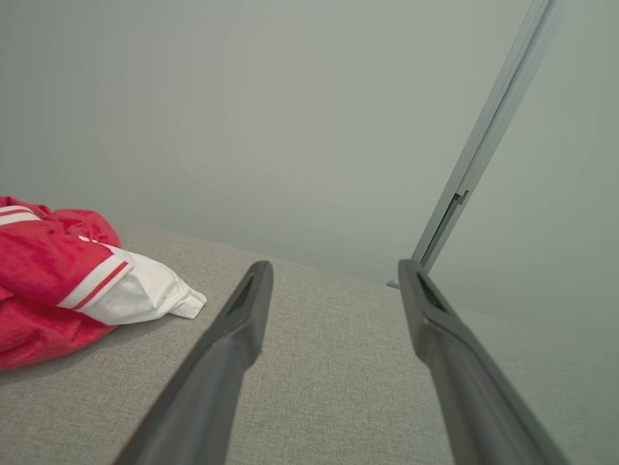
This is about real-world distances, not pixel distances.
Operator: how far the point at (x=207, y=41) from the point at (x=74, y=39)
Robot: 0.244 metres
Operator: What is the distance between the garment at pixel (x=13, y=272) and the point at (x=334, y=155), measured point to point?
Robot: 0.551 metres
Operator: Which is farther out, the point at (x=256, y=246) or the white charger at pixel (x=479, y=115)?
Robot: not visible
